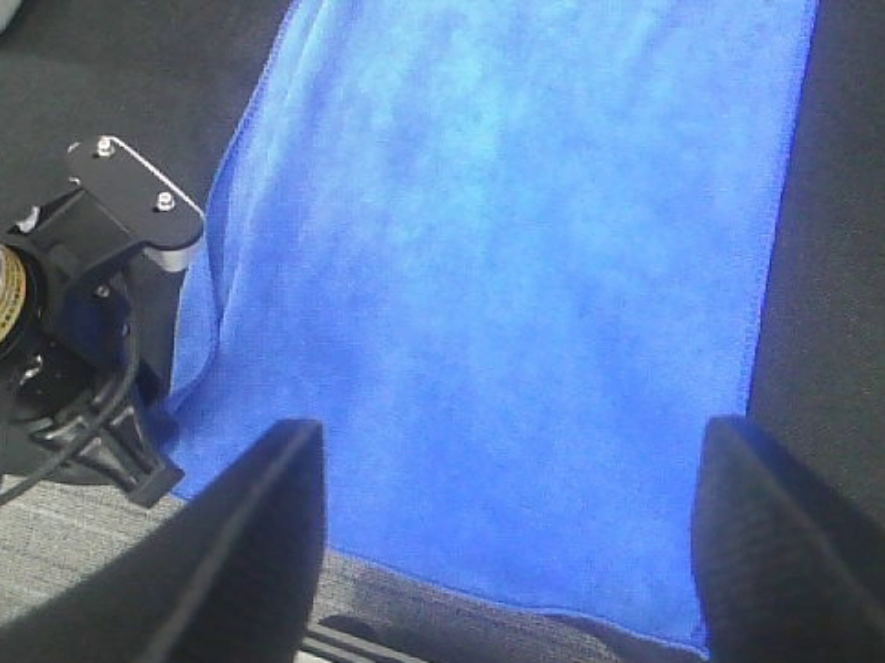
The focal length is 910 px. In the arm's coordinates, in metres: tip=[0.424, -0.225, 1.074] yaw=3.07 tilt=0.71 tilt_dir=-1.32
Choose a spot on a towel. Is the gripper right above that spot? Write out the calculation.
Towel: pixel (497, 191)
Where the gripper would land: (672, 518)
Offset right in the picture ≈ -0.084 m
Offset up in the picture ≈ 0.167 m
Picture right, in the arm's axes = (cos(yaw), sin(yaw)) = (cos(3.07), sin(3.07)) = (-0.997, 0.072)
Picture up, in the arm's axes = (-sin(yaw), cos(yaw)) = (-0.072, -0.997)
Move = offset right * picture right + offset up * picture up = -0.084 * (-0.997, 0.072) + 0.167 * (-0.072, -0.997) = (0.072, -0.173) m
Target = tip + move = (0.424, -0.225) + (0.072, -0.173) = (0.496, -0.398) m
Distance to move = sqrt(0.072^2 + (-0.173)^2) = 0.187 m
Lined up (within 0.02 m)? 0.187 >= 0.02, so no
